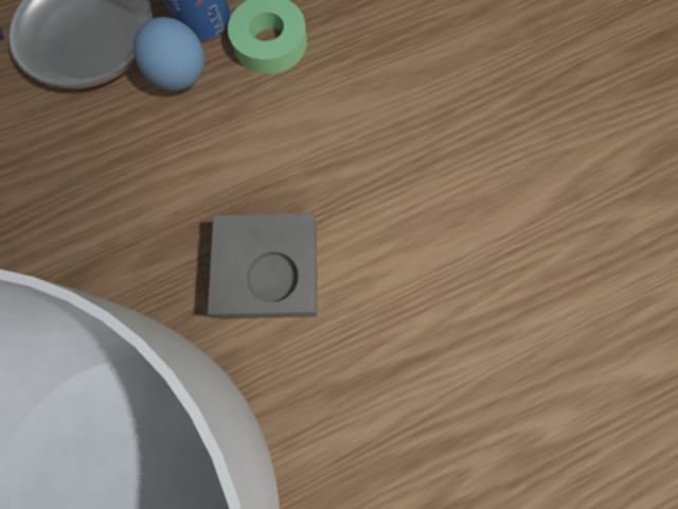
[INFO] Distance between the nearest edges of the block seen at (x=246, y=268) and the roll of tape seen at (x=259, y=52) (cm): 15.1
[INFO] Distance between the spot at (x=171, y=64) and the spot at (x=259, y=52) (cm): 7.7
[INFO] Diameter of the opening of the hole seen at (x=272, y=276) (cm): 3.8
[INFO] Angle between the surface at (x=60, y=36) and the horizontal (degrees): 0
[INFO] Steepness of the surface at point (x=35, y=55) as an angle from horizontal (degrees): 21
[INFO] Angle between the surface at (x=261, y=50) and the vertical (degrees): 90
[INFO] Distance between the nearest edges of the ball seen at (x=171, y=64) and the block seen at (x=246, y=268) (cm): 12.9
